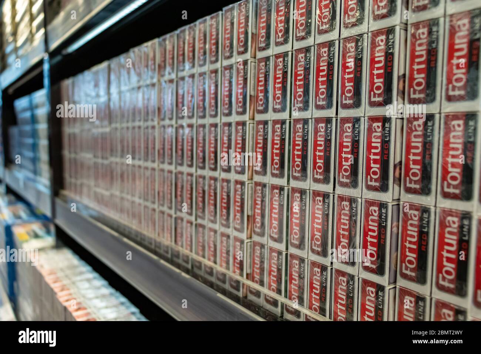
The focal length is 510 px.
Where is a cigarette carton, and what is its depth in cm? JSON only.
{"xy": [454, 256], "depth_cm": 48.1}
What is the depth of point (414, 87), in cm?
49.7
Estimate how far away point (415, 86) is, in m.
0.497
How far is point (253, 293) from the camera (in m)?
0.674
